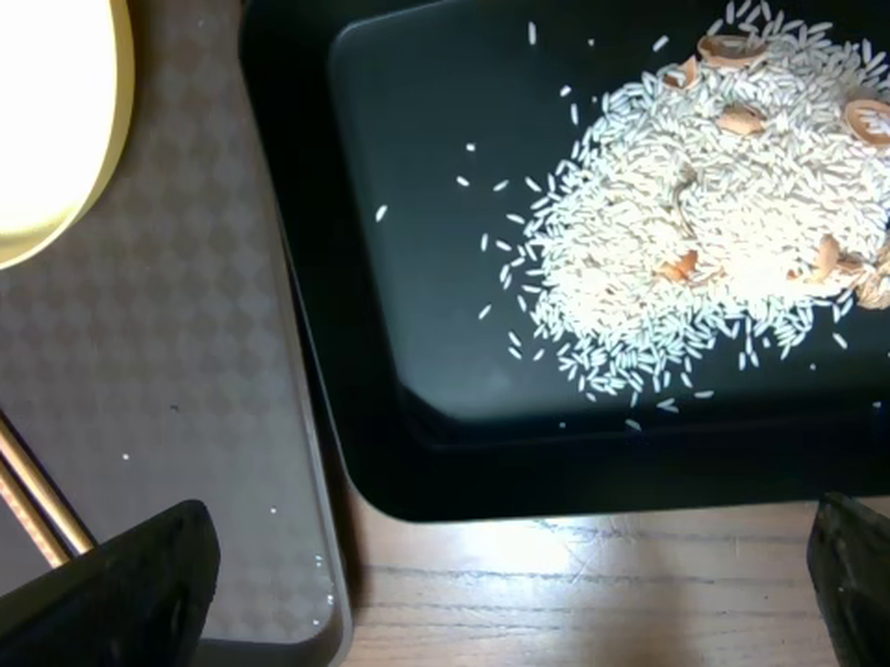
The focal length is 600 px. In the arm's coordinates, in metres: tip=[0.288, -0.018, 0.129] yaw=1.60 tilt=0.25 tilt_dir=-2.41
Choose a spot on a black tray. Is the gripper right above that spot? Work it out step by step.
Black tray: at (388, 80)
Spot straight below the gripper: (561, 335)
Gap right in the picture ≈ -0.064 m
Gap up in the picture ≈ 0.092 m
Picture right, in the arm's axes = (cos(yaw), sin(yaw)) = (cos(1.60), sin(1.60)) = (-0.029, 1.000)
Picture up, in the arm's axes = (-sin(yaw), cos(yaw)) = (-1.000, -0.029)
Move = gap right · picture right + gap up · picture up = -0.064 · (-0.029, 1.000) + 0.092 · (-1.000, -0.029) = (-0.090, -0.067) m
Target = tip + move = (0.288, -0.018) + (-0.090, -0.067) = (0.198, -0.085) m
Distance to move = √((-0.090)² + (-0.067)²) = 0.112 m
Lined up (within 0.02 m)? 0.112 ≥ 0.02, so no
